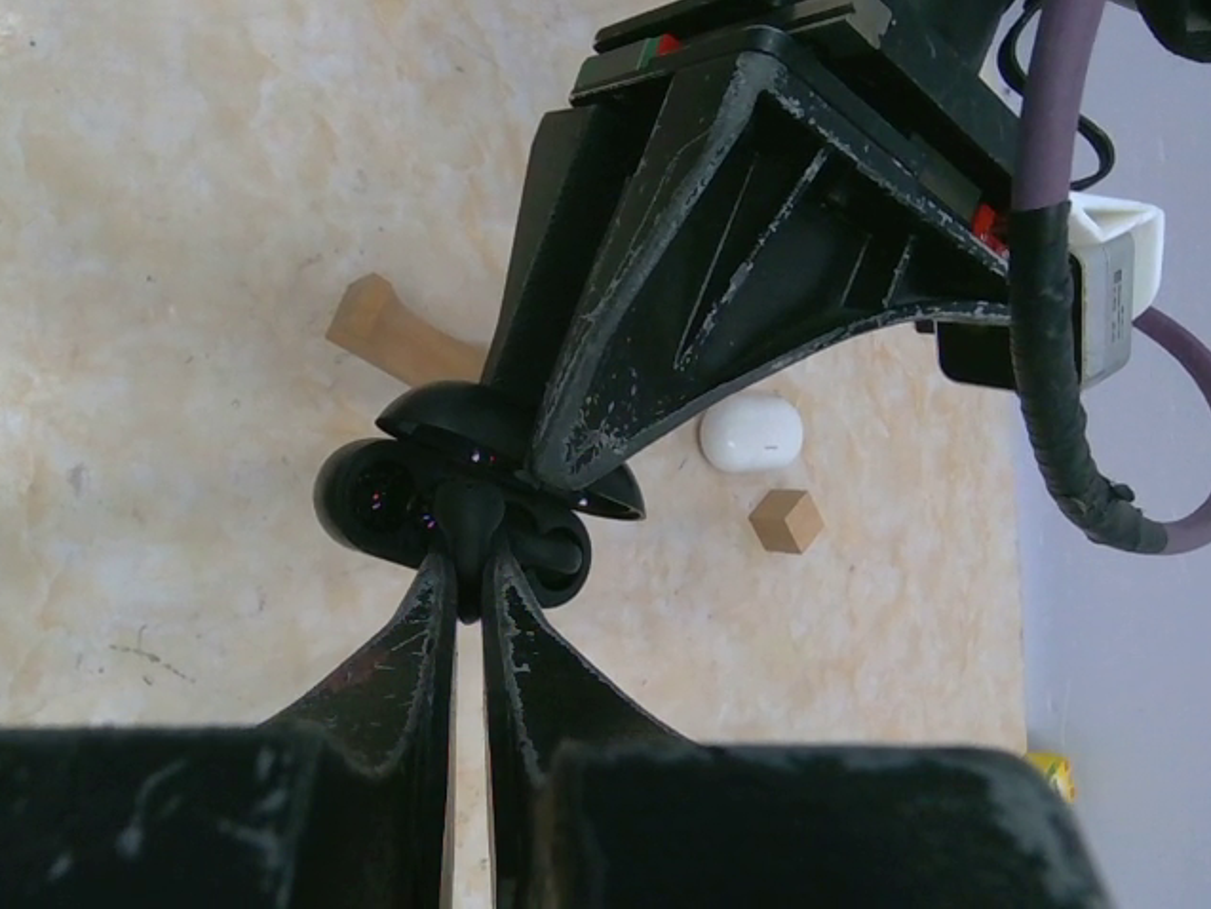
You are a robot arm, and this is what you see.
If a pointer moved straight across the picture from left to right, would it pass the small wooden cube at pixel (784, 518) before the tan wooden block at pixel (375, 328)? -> No.
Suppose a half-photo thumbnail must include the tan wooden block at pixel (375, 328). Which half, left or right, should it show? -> Left.
